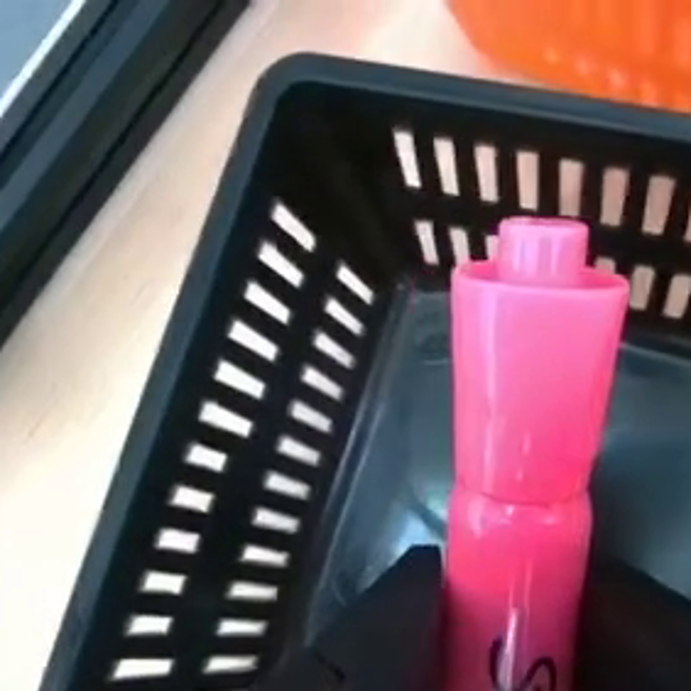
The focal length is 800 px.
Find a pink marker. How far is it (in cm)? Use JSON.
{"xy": [520, 466], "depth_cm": 8.3}
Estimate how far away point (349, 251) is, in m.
0.147
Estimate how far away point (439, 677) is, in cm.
9.0
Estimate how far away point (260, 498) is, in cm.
14.1
